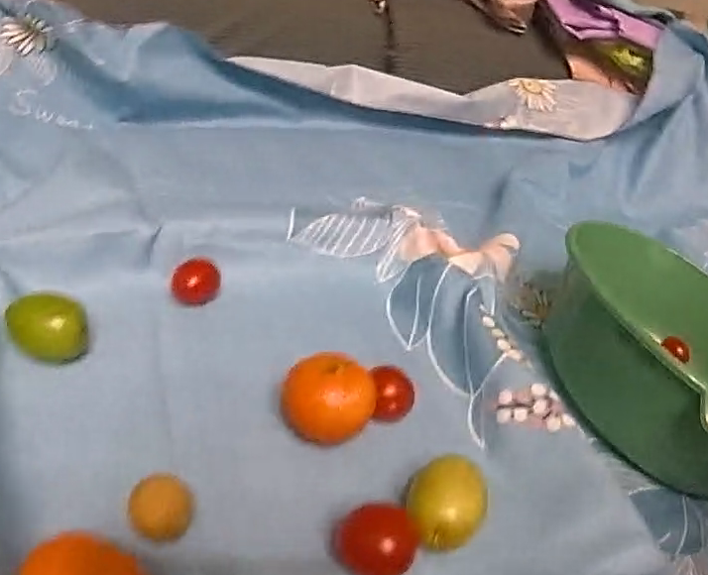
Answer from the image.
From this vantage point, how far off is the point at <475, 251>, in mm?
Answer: Roughly 393 millimetres
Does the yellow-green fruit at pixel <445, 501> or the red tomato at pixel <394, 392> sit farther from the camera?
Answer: The red tomato
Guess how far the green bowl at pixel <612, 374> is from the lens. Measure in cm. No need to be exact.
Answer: Roughly 31 centimetres
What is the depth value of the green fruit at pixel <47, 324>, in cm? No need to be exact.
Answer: Roughly 26 centimetres
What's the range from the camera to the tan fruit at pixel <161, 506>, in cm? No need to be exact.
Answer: Roughly 20 centimetres
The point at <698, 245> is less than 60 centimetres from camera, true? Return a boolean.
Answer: False
